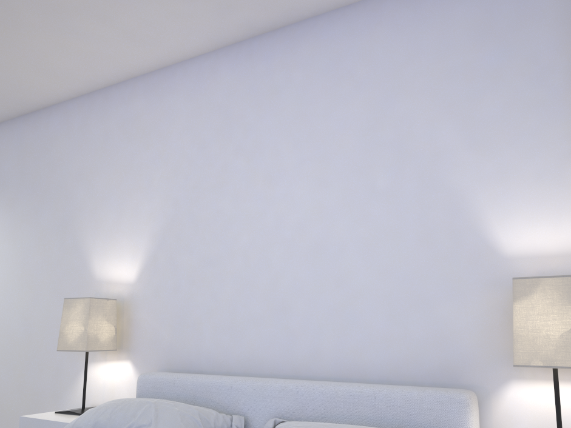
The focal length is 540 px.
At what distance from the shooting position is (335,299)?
89.5 inches

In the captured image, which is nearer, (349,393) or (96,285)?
(349,393)

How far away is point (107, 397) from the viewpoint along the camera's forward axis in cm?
289

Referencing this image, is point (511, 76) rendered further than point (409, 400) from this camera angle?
Yes

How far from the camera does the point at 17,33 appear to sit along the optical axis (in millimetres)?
2794

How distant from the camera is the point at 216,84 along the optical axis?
288 centimetres

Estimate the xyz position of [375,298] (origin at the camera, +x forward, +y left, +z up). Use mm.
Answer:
(2178, -368, -346)

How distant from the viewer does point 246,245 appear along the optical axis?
2.58 metres

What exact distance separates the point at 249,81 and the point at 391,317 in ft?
4.59

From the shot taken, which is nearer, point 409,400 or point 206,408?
point 409,400

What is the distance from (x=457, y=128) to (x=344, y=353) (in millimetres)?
1017

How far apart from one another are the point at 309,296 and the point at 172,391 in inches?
30.6

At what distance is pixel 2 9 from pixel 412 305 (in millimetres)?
2310

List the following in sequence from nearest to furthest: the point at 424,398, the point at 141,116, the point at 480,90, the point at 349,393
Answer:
the point at 424,398
the point at 349,393
the point at 480,90
the point at 141,116

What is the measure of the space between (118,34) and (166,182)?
786 mm

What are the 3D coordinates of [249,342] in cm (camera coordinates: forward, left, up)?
(247, 17, -59)

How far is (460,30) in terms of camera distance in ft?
7.24

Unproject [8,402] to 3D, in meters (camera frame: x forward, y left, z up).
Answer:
(3.34, 1.73, -1.18)

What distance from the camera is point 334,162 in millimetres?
2406

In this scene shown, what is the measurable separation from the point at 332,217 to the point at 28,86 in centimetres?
222

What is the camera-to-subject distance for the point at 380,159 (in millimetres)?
2285

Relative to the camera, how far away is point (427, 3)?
231cm

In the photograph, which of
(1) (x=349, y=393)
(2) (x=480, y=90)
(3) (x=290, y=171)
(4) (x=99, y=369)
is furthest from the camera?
(4) (x=99, y=369)
